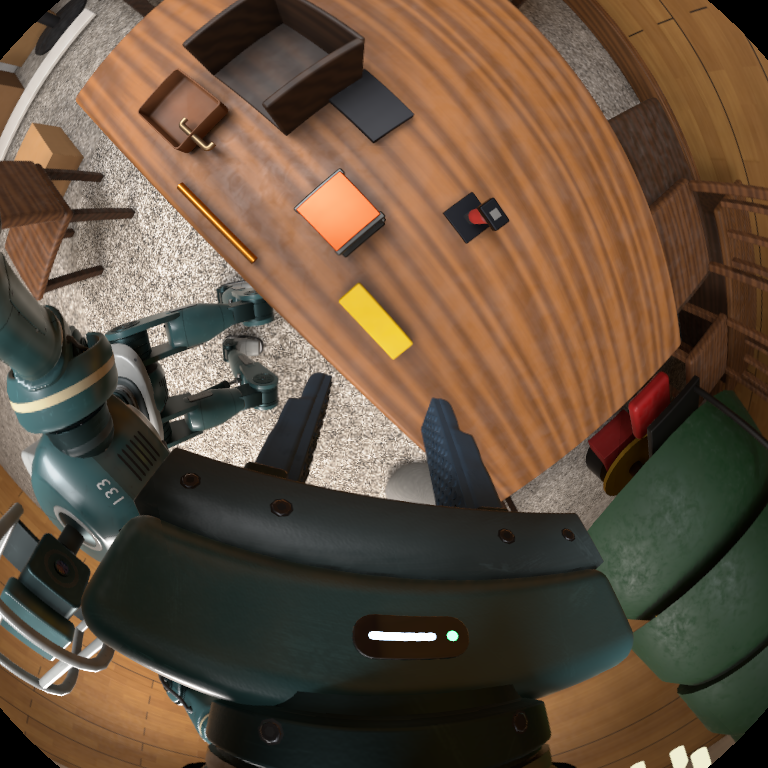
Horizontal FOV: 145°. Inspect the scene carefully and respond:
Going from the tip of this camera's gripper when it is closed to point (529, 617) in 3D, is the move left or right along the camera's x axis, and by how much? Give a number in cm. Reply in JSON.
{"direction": "right", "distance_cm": 3.0}

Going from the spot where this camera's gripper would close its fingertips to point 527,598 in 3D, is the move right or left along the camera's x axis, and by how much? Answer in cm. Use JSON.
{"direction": "right", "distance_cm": 3.1}

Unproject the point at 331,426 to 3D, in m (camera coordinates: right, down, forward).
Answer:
(-0.274, 0.222, 1.555)

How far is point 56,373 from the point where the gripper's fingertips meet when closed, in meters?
0.355

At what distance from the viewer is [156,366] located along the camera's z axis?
63.3cm

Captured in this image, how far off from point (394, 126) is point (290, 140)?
17.5 centimetres

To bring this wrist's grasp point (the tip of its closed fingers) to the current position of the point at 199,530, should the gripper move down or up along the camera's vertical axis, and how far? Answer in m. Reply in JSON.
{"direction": "down", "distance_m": 0.017}

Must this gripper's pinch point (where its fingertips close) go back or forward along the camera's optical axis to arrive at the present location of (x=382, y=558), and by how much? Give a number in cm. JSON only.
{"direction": "back", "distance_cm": 10.2}

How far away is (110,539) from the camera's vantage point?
26.9 centimetres

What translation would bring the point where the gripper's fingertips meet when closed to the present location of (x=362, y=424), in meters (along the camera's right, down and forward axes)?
(-0.109, 0.201, 1.413)

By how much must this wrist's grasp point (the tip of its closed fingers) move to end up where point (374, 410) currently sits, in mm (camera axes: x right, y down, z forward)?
(-46, 125, 1380)

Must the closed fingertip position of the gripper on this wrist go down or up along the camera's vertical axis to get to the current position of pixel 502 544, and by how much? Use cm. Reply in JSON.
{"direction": "down", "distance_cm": 2.6}

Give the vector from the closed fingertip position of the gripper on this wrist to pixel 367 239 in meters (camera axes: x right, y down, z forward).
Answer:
(-0.025, -0.254, 0.320)

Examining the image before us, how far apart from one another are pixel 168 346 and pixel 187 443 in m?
1.161

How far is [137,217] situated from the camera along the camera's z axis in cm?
94.6

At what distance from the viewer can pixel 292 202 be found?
42.9cm

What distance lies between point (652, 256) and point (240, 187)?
930 mm

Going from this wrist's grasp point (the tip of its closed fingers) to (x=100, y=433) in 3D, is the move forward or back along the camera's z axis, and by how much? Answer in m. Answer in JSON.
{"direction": "forward", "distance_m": 0.129}

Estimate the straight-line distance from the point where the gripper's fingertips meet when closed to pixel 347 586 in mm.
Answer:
113

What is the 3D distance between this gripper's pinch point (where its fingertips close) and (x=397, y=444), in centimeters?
153.1
